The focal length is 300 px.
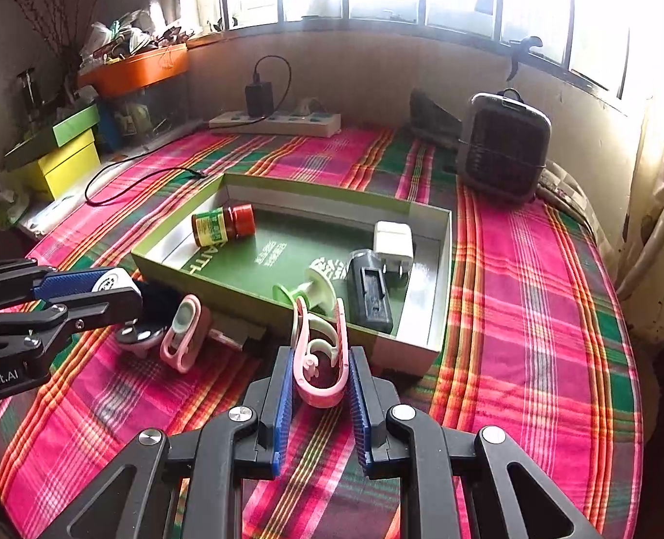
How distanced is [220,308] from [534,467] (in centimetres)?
20.0

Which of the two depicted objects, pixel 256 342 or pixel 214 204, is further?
pixel 214 204

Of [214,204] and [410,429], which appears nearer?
[410,429]

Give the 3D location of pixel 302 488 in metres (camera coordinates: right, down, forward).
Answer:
(-0.014, 0.117, 0.129)

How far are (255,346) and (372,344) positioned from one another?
0.076 meters

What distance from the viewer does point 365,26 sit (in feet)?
1.349

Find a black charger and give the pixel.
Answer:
(370, 291)

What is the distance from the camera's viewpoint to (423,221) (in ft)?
0.870

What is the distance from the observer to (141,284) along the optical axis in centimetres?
21.2

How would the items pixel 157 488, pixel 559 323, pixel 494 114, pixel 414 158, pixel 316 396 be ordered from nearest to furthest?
pixel 157 488 → pixel 316 396 → pixel 559 323 → pixel 494 114 → pixel 414 158

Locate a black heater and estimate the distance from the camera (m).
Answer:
(506, 146), 0.300 m

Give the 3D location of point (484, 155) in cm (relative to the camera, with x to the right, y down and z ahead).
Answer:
(19.3, -14.5, 32.2)

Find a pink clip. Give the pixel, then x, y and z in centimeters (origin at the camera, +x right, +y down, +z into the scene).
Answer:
(322,359), at (-0.4, 3.7, 11.8)

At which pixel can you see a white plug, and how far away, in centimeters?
(392, 243), 23.8 centimeters

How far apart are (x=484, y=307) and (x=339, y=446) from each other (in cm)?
15.6

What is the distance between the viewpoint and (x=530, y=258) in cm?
26.7

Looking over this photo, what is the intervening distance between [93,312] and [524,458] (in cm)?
17.0

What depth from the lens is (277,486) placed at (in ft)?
0.422

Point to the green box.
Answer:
[445, 267]

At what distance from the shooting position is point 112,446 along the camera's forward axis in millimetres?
129

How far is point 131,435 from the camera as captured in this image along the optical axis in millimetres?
138

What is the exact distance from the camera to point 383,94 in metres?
0.489
